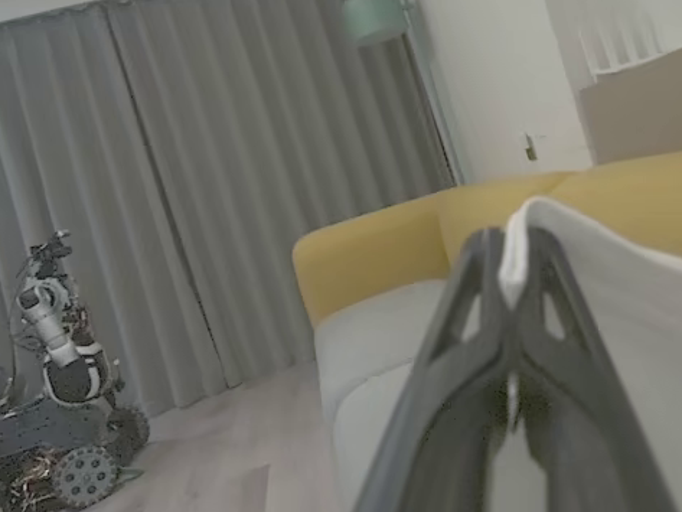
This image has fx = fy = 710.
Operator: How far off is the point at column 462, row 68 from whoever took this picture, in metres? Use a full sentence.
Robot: From where the picture was taken, the point at column 462, row 68 is about 3.00 m away.
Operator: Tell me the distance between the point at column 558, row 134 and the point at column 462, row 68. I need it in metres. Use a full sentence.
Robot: Measured point to point, the point at column 558, row 134 and the point at column 462, row 68 are 0.94 m apart.
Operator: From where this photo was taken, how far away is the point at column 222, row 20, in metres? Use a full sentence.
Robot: The point at column 222, row 20 lies at roughly 3.79 m from the camera.
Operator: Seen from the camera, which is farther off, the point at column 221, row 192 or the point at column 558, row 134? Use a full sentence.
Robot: Between the point at column 221, row 192 and the point at column 558, row 134, the greater distance from the camera belongs to the point at column 221, row 192.
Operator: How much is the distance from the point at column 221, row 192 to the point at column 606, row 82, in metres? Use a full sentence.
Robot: Measured in 3D, the distance from the point at column 221, row 192 to the point at column 606, row 82 is 2.41 m.
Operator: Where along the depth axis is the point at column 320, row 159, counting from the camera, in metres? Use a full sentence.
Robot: The point at column 320, row 159 is at a depth of 3.83 m.
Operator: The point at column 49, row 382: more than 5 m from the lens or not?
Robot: no
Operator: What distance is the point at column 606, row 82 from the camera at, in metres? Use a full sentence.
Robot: Relative to the camera, the point at column 606, row 82 sits at a depth of 1.78 m.
